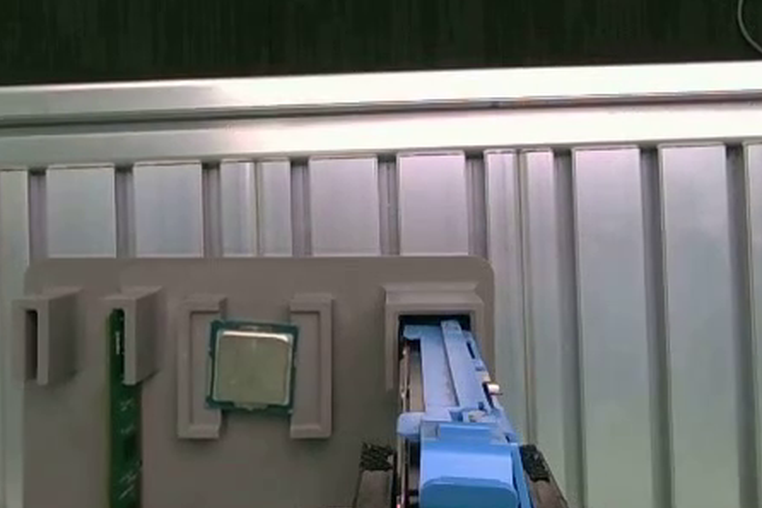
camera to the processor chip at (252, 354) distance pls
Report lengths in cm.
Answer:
28.2 centimeters
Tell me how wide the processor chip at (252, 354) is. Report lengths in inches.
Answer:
1.4 inches
